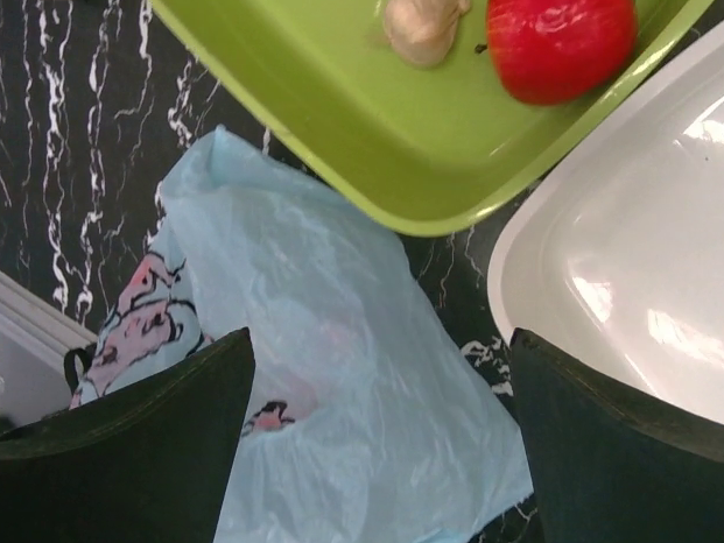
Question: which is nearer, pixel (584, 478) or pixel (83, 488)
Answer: pixel (83, 488)

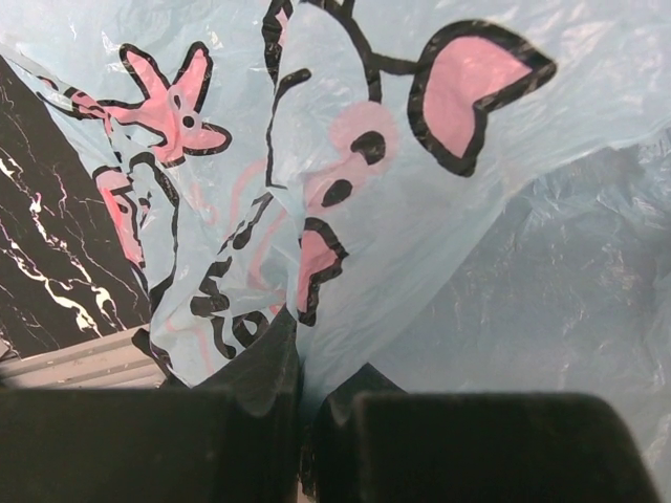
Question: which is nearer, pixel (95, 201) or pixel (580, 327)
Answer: pixel (580, 327)

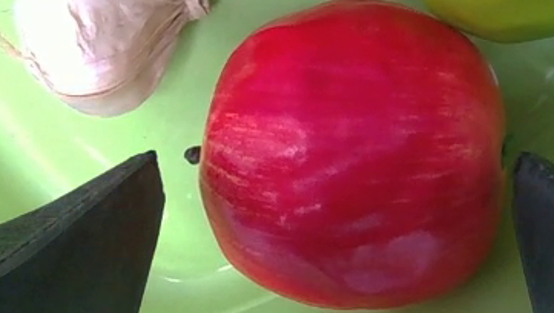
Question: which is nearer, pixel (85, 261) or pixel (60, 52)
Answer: pixel (85, 261)

